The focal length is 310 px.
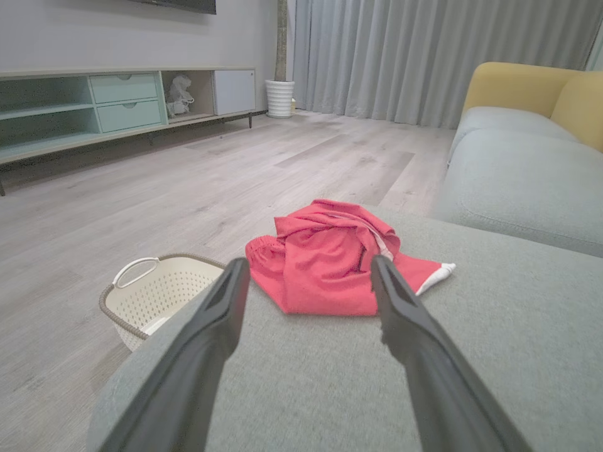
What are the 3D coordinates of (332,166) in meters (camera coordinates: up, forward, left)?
(0.388, 2.006, -0.204)

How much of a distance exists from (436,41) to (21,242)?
150.26 inches

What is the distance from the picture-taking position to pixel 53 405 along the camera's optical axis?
22.71 inches

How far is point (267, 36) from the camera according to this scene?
330.5cm

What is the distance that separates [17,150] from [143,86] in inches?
30.10

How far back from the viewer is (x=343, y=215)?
1.220ft

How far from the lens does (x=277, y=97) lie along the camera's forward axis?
3.435 m

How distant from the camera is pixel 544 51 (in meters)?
2.865

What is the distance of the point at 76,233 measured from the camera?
1149mm

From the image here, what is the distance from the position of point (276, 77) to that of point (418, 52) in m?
1.558

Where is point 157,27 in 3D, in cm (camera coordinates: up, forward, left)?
(142.8, 223.9, 103.1)

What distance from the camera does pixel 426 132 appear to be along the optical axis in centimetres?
327.3

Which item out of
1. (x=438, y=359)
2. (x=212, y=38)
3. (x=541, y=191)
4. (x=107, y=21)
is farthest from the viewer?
(x=212, y=38)

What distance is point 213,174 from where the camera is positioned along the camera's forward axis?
1.768 meters

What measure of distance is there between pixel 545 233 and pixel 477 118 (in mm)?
1524

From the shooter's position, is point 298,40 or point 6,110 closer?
point 6,110

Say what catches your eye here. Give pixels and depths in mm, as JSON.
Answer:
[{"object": "low cabinet", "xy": [62, 107], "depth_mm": 1540}]

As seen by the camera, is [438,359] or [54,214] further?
[54,214]
